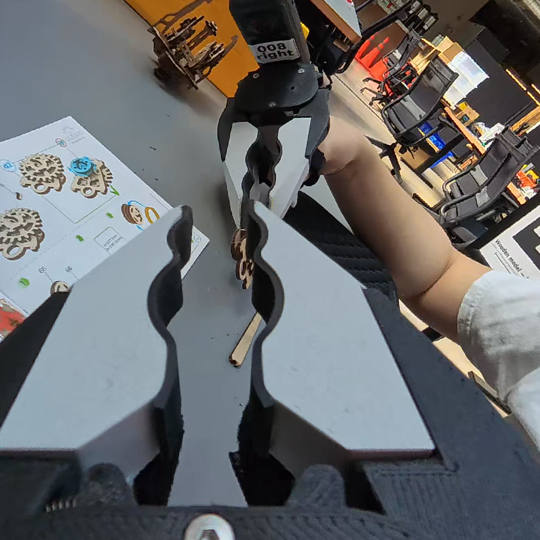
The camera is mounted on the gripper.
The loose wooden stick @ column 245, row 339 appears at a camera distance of 29.5 cm.
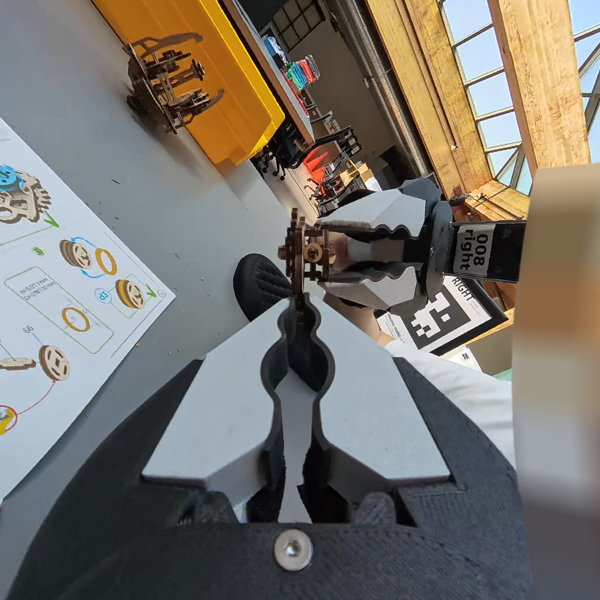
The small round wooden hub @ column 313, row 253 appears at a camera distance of 15.6 cm.
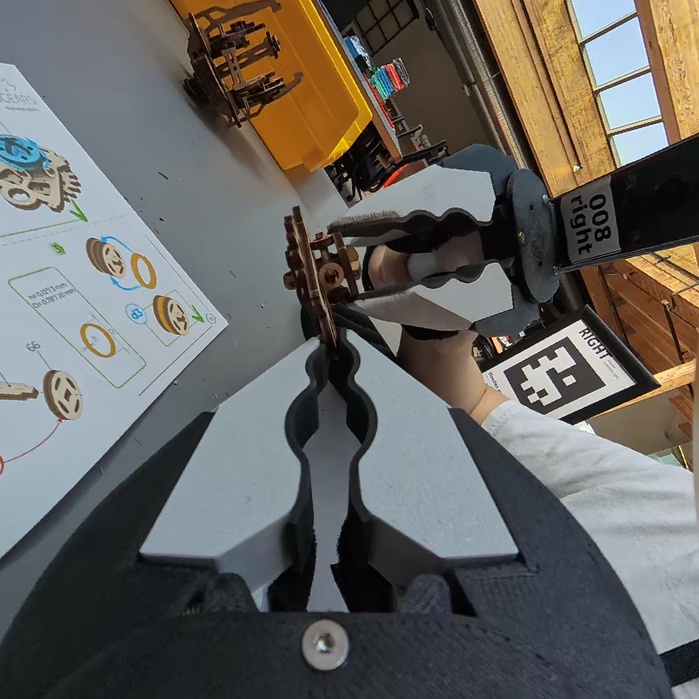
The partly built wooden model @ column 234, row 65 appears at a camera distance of 31.0 cm.
